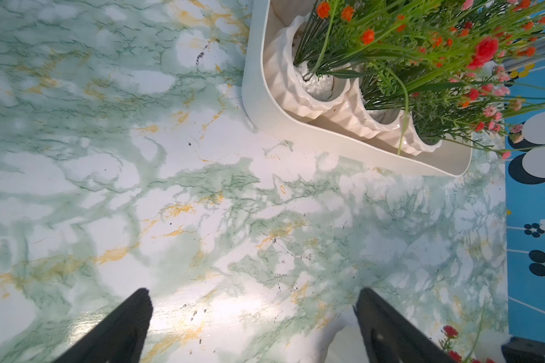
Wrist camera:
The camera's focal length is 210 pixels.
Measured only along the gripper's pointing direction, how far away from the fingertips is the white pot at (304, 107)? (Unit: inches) 6.1
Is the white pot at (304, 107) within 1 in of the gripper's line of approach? No.
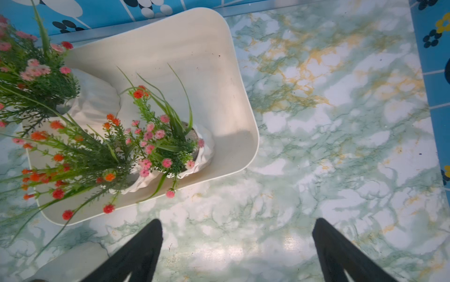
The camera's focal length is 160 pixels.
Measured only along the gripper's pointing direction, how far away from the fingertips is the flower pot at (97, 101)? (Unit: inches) 8.1
